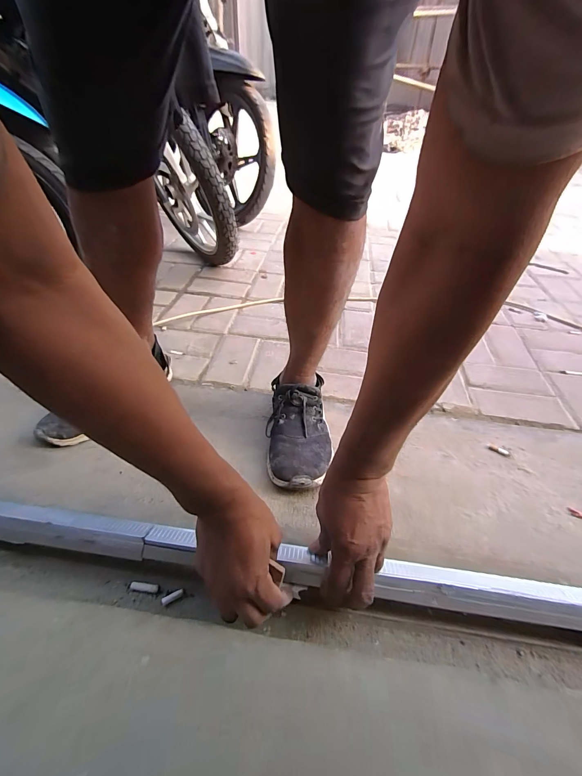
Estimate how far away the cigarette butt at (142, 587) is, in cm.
40.1
